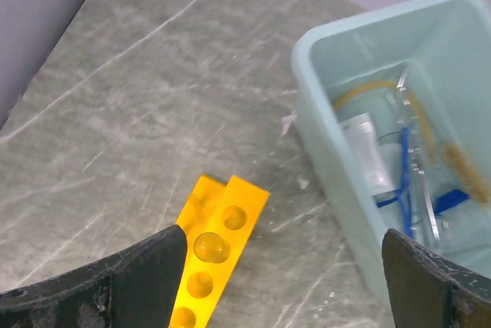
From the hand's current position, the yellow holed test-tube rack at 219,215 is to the left.
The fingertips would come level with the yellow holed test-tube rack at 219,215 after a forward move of 9.6cm.
